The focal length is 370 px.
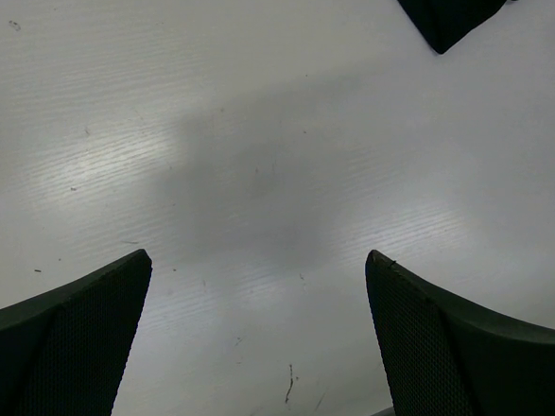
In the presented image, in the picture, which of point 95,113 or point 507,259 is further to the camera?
point 507,259

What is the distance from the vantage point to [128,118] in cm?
27.4

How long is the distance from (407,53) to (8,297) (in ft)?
1.226

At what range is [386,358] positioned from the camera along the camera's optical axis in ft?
0.395

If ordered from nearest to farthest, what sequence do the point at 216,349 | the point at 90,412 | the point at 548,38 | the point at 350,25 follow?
1. the point at 90,412
2. the point at 350,25
3. the point at 216,349
4. the point at 548,38

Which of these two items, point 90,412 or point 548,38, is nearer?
point 90,412

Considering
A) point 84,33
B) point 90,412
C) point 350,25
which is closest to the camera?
point 90,412

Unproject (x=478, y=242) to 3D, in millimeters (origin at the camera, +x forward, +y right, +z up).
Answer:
(364, 197, -34)

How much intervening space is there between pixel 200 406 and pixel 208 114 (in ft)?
0.830

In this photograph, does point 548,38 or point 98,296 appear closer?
point 98,296

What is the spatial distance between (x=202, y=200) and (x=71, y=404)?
8.48 inches

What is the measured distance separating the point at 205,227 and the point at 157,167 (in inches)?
2.36

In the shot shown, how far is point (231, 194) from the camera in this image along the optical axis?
11.86 inches

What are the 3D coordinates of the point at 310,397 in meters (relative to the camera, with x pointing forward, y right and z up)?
(0.351, 0.032, -0.182)

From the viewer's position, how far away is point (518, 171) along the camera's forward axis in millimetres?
361

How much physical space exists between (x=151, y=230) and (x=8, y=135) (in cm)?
11.9

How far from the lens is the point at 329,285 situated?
13.19 inches

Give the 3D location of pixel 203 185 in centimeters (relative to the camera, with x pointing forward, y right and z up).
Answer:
(29.5, -5.9, 1.8)

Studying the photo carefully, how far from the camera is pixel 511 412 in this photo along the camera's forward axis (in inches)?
2.44

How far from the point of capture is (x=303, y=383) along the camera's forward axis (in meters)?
0.347

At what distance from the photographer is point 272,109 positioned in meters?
0.298

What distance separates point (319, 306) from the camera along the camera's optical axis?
13.24 inches

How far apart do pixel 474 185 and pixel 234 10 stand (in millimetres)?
263
